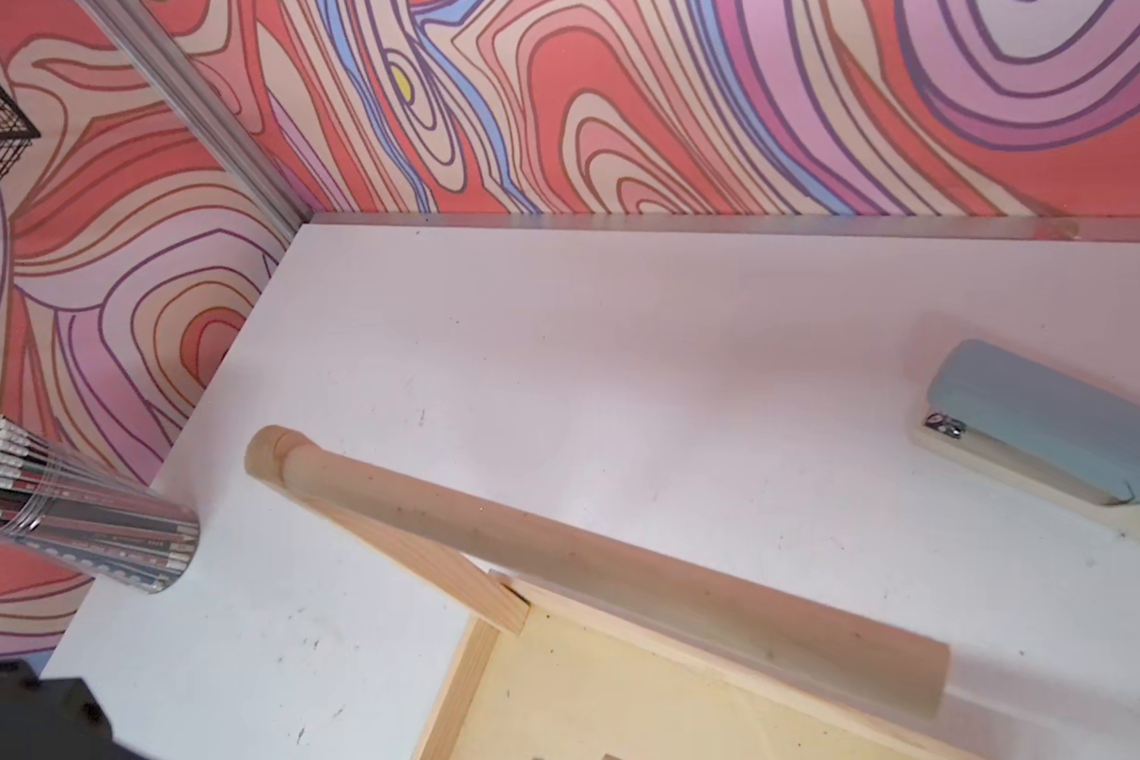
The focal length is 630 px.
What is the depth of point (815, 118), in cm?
46.2
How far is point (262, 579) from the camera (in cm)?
55.7
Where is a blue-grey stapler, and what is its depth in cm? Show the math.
Location: (1023, 422)
Edge pixels: (1070, 508), (1118, 397)
Apparent size = sqrt((1118 - 1070)^2 + (508 - 397)^2) = 121 px
True size: about 6.1 cm
Depth = focal length * true size / apparent size = 630 * 6.1 / 121 = 31.8 cm
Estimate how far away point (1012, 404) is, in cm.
33.3
